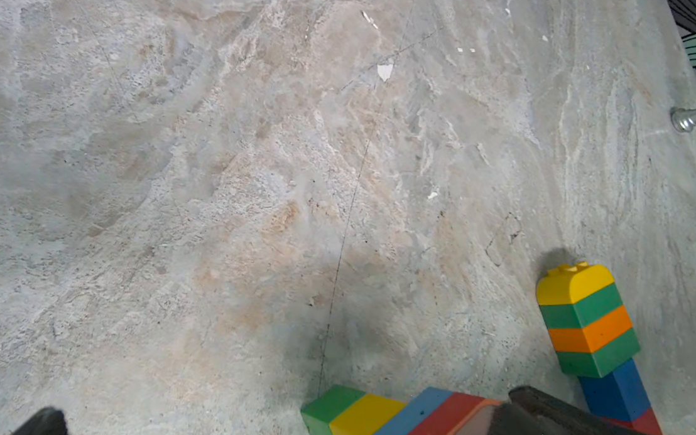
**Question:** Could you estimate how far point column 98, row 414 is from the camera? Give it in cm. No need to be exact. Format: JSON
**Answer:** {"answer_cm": 22}

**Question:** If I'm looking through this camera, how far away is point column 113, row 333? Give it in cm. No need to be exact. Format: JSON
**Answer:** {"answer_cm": 23}

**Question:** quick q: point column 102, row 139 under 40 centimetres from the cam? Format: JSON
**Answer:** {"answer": true}

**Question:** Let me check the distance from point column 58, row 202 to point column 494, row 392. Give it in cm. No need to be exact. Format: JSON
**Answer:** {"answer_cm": 35}

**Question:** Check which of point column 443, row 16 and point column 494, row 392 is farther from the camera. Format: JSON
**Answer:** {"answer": "point column 443, row 16"}

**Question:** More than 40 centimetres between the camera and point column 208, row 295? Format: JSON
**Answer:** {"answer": false}

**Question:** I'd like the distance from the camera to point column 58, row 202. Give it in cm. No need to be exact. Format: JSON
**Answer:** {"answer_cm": 23}

